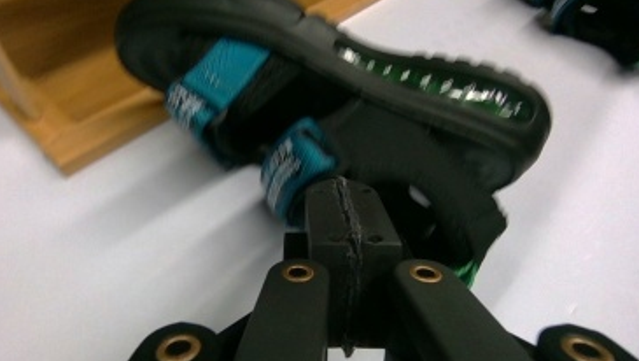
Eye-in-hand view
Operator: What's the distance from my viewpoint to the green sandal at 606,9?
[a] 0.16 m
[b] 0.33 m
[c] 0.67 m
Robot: [b] 0.33 m
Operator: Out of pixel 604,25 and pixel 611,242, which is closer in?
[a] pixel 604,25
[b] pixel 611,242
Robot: [b] pixel 611,242
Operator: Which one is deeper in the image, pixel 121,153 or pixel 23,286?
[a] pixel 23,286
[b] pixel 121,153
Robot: [b] pixel 121,153
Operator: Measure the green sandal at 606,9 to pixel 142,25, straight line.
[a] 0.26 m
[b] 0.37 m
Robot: [b] 0.37 m
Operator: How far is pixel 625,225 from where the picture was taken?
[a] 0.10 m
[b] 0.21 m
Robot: [b] 0.21 m
